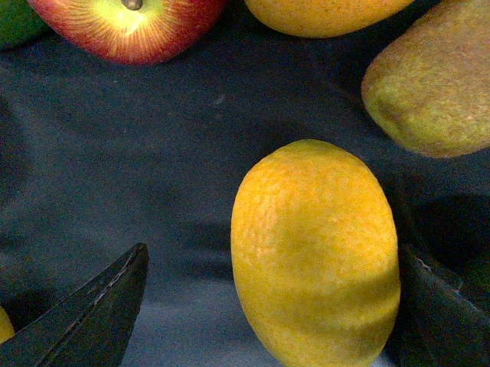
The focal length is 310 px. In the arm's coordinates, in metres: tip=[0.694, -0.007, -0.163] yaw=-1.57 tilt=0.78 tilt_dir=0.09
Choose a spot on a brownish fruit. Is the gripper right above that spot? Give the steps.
Brownish fruit: at (432, 85)
Spot straight below the gripper: (269, 255)
Error right in the image ≈ 0.052 m
Error up in the image ≈ 0.054 m
Image right, in the arm's axes = (cos(yaw), sin(yaw)) = (cos(-1.57), sin(-1.57)) = (0.001, -1.000)
Image up, in the arm's axes = (-sin(yaw), cos(yaw)) = (1.000, 0.001)
Move = error right × image right + error up × image up = 0.052 × (0.001, -1.000) + 0.054 × (1.000, 0.001) = (0.054, -0.052) m
Goal = tip + move = (0.694, -0.007) + (0.054, -0.052) = (0.748, -0.059) m
Distance to move = √(0.054² + (-0.052)²) = 0.075 m
Lined up (within 0.02 m)? 0.075 ≥ 0.02, so no
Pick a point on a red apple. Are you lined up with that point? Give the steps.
Red apple: at (126, 26)
Spot straight below the gripper: (269, 255)
Error right in the image ≈ -0.049 m
Error up in the image ≈ 0.077 m
Image right, in the arm's axes = (cos(yaw), sin(yaw)) = (cos(-1.57), sin(-1.57)) = (0.001, -1.000)
Image up, in the arm's axes = (-sin(yaw), cos(yaw)) = (1.000, 0.001)
Move = error right × image right + error up × image up = -0.049 × (0.001, -1.000) + 0.077 × (1.000, 0.001) = (0.077, 0.049) m
Goal = tip + move = (0.694, -0.007) + (0.077, 0.049) = (0.771, 0.042) m
Distance to move = √(0.077² + 0.049²) = 0.091 m
Lined up (within 0.02 m)? 0.091 ≥ 0.02, so no
